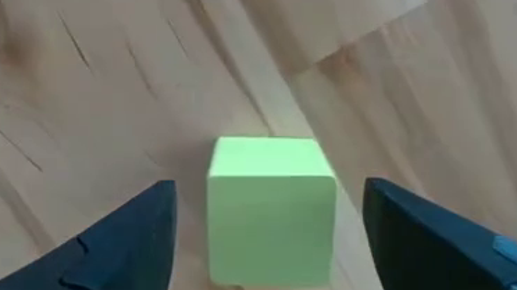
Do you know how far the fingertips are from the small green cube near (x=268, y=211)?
0.6 cm
